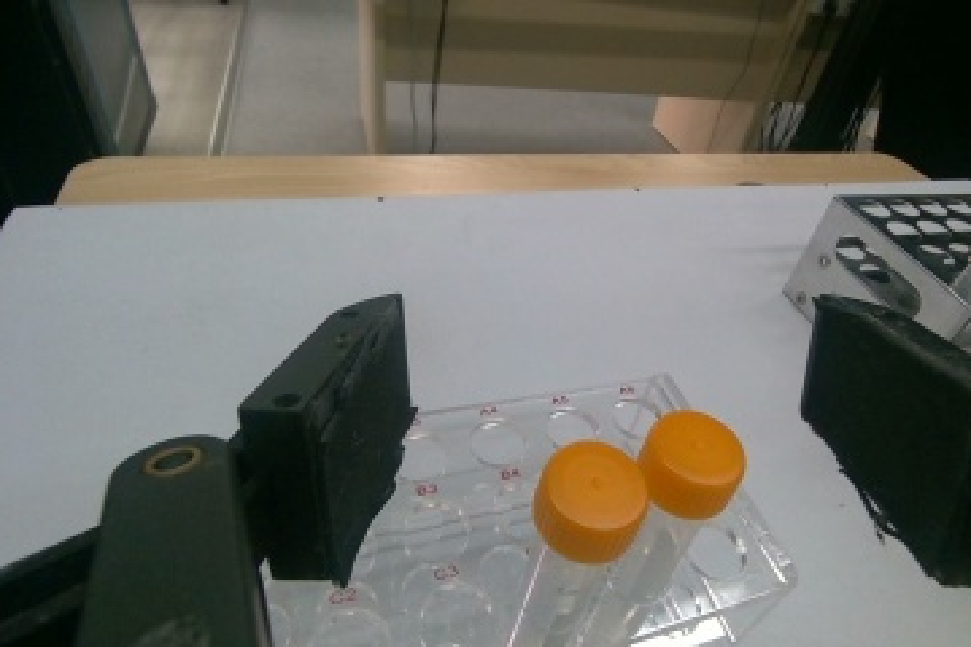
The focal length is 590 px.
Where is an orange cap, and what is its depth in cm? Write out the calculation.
Position in the image: (589, 505)
Opposite edges: (569, 558), (612, 445)
Size in the image = √((612 − 569)² + (558 − 445)²) = 121 px
Physical size ≈ 2.2 cm
Distance = focal length × physical size / size in the image = 590 × 2.2 / 121 = 10.7 cm
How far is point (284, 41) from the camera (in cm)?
248.0
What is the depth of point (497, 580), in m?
0.143
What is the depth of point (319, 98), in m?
2.098
